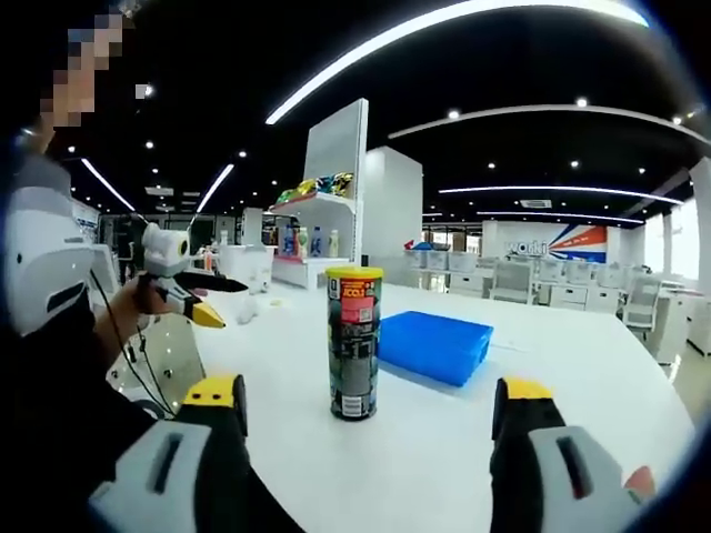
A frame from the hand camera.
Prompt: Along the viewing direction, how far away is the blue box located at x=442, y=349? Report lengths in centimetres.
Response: 37.2 cm.

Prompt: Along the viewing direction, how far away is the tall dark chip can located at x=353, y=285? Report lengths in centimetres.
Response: 25.0 cm.

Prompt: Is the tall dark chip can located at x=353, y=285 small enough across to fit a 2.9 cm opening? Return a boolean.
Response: False

